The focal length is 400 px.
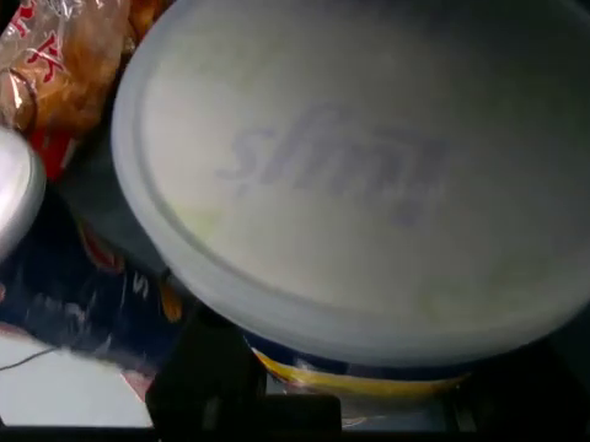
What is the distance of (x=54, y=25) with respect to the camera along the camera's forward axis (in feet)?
1.214

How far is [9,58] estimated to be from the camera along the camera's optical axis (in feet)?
1.263

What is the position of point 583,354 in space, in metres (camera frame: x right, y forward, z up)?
(0.198, 0.269, -0.092)

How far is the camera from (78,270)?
5.85 inches

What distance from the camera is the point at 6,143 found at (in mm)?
132

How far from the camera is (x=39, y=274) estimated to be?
5.20 inches

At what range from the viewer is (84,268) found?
15.1cm

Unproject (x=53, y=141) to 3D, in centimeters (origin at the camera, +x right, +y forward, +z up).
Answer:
(-23.2, 39.5, 7.6)

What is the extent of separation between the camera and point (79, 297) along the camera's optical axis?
15.0 centimetres

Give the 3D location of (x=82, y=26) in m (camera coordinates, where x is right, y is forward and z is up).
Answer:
(-0.184, 0.356, 0.169)

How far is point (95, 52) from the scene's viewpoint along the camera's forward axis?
369 mm

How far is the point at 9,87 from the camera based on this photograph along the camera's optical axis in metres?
0.378
